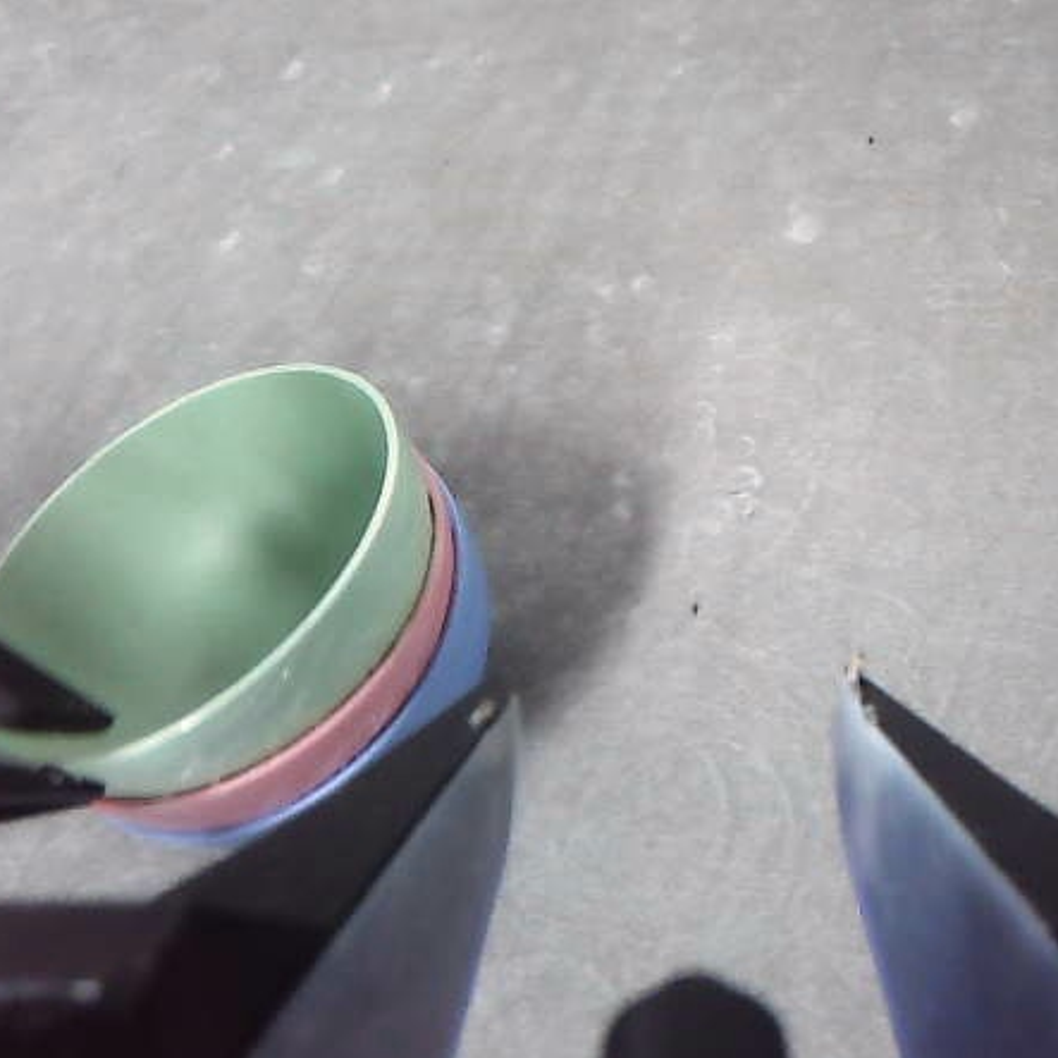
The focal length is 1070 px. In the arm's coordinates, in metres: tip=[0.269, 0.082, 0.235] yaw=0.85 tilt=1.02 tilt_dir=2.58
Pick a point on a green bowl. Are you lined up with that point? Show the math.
Green bowl: at (206, 557)
Spot straight below the gripper: (863, 1029)
Error right in the picture ≈ -0.219 m
Error up in the picture ≈ 0.155 m
Picture right, in the arm's axes = (cos(yaw), sin(yaw)) = (cos(0.85), sin(0.85)) = (0.660, 0.751)
Picture up, in the arm's axes = (-sin(yaw), cos(yaw)) = (-0.751, 0.660)
Move = error right × picture right + error up × picture up = -0.219 × (0.660, 0.751) + 0.155 × (-0.751, 0.660) = (-0.261, -0.062) m
New position = tip + move = (0.269, 0.082) + (-0.261, -0.062) = (0.008, 0.020) m
Distance to move = √((-0.261)² + (-0.062)²) = 0.268 m
Lined up (within 0.02 m)? 0.268 ≥ 0.02, so no
